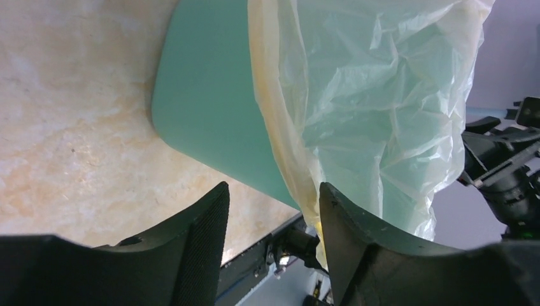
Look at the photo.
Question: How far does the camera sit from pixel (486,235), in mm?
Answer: 722 mm.

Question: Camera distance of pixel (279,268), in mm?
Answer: 691 mm.

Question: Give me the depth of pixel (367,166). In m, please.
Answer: 0.168 m.

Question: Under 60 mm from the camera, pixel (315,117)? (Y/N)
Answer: N.

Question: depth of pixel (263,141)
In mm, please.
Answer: 202 mm.

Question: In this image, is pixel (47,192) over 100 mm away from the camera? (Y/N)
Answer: Y.

